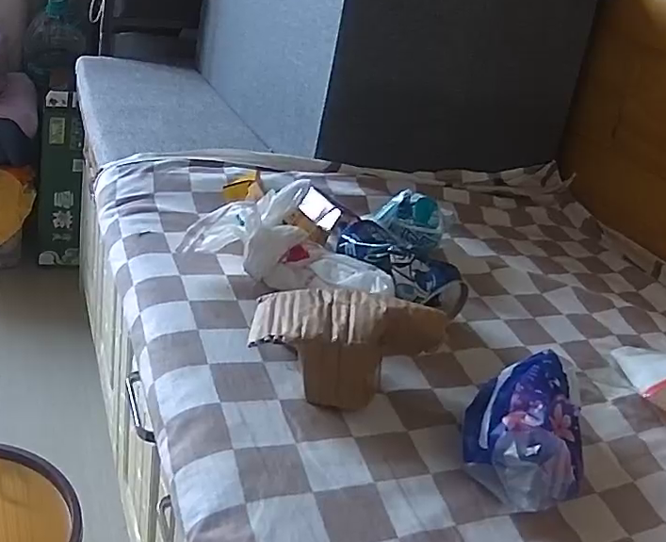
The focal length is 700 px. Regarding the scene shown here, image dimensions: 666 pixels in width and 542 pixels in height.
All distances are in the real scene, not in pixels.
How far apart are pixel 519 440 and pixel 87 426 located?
3.130 feet

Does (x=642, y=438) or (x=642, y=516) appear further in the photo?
(x=642, y=438)

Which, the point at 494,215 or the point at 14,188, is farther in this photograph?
the point at 14,188

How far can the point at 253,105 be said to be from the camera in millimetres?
1003

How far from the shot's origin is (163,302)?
1.629 ft

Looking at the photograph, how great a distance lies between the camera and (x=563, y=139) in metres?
0.925

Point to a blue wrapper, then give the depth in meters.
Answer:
(527, 429), 0.372 meters

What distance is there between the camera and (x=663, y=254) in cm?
77.3

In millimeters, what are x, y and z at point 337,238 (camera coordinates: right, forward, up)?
(4, 588, 27)

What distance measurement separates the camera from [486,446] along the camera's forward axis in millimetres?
384

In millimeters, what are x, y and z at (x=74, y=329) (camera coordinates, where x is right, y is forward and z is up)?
(-539, 1399, -114)

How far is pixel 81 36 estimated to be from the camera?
167.8 cm

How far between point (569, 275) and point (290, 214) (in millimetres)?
328

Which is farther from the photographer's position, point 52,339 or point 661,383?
point 52,339

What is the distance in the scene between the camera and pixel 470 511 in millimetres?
366

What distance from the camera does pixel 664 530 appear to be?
38.5 cm

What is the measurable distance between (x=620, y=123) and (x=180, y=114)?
24.11 inches

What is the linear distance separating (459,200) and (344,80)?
0.644 feet
